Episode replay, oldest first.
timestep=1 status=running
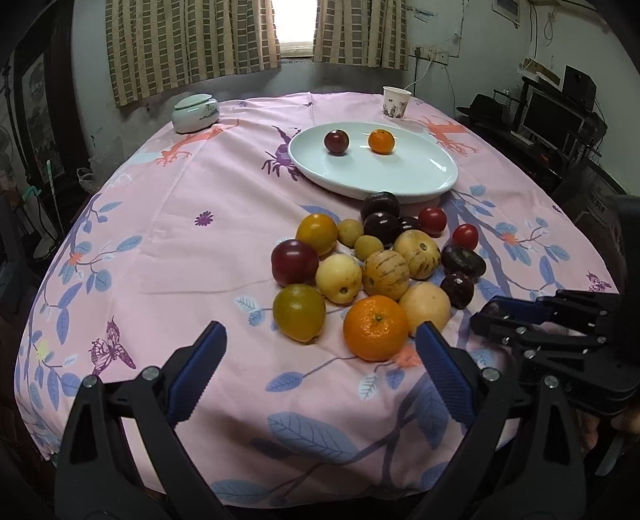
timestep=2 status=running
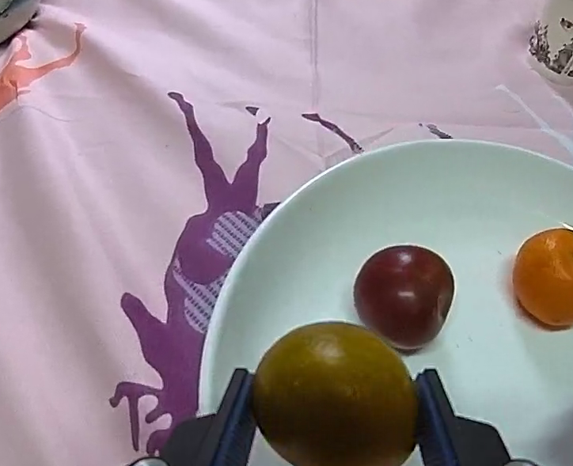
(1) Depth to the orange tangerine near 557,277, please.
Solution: 184 mm
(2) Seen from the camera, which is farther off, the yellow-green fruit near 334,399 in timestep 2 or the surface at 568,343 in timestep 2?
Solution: The surface at 568,343 in timestep 2
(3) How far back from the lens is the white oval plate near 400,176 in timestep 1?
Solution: 334 mm
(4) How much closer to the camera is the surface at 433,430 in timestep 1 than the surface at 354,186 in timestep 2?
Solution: 107 mm
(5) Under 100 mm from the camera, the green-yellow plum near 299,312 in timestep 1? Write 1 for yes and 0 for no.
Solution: 0
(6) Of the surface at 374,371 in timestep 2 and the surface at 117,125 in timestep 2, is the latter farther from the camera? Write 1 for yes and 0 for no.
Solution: 1
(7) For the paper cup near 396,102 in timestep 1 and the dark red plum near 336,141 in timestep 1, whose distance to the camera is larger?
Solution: The paper cup
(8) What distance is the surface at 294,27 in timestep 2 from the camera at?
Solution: 363 mm
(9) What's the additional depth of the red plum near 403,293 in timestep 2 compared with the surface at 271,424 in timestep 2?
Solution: 68 mm
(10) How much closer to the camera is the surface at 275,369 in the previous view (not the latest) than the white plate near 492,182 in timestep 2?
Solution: 76 mm
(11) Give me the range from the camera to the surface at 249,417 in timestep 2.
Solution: 107 mm
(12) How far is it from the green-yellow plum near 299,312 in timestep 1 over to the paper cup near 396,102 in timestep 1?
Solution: 565 mm
